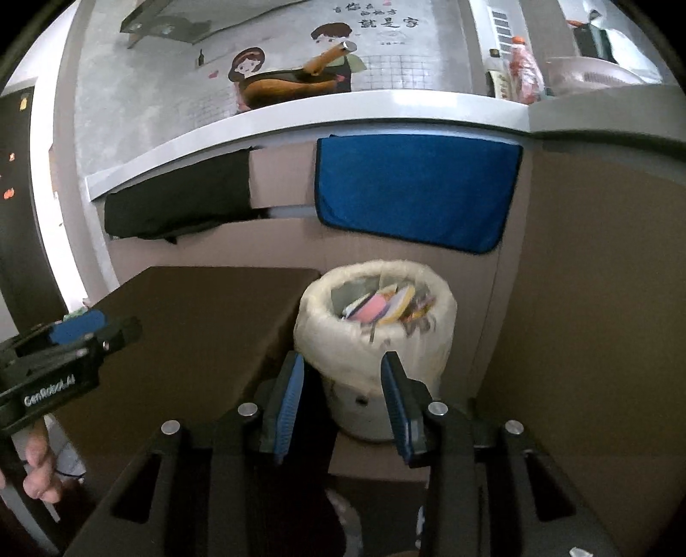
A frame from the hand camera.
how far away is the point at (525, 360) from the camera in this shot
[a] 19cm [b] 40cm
b
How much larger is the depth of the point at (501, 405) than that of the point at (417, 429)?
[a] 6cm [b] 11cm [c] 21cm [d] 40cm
d
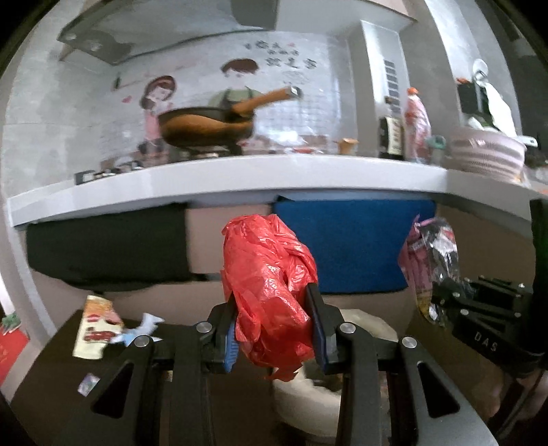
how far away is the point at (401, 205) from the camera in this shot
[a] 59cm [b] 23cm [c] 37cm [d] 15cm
c
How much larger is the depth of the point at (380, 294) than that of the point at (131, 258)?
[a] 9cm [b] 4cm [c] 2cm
a
